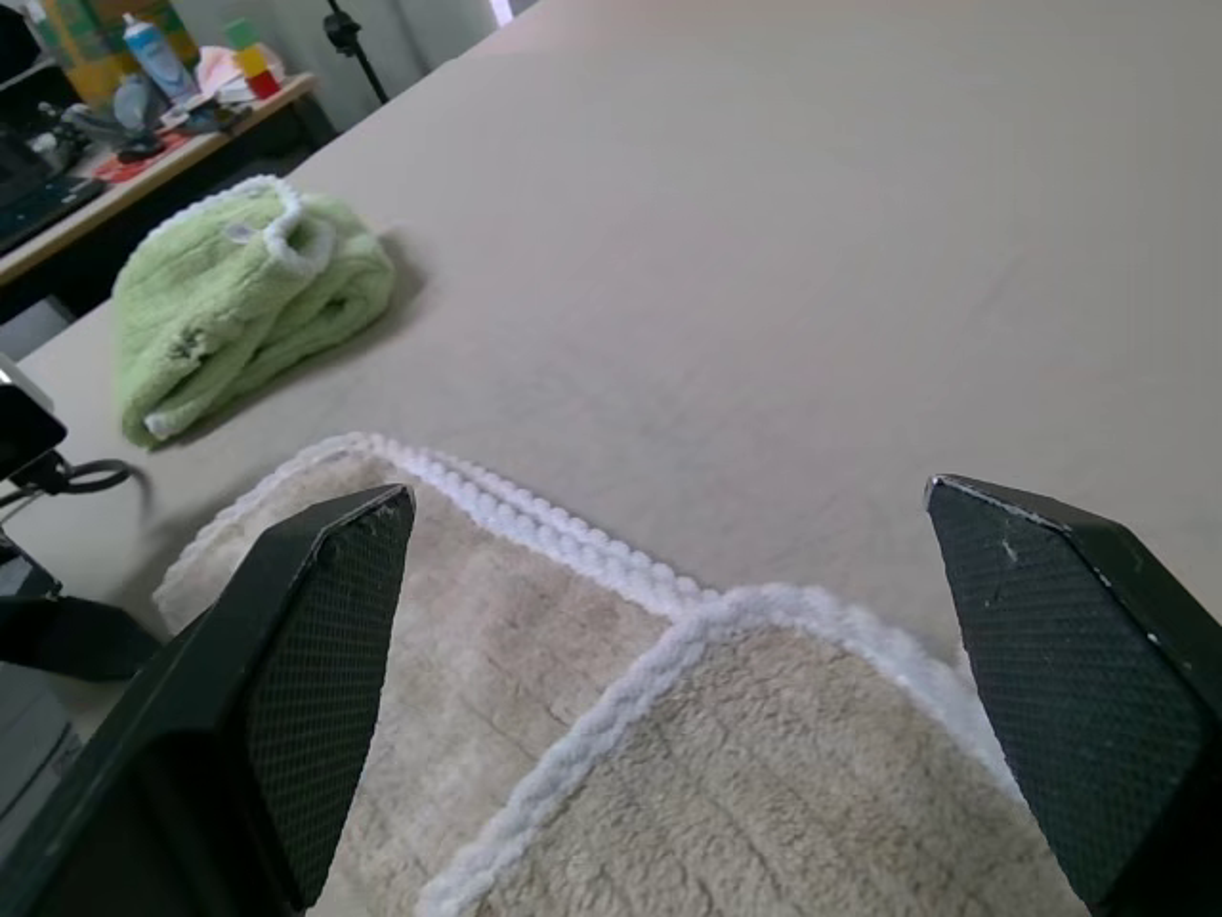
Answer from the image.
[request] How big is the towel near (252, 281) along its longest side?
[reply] ~15.1 centimeters
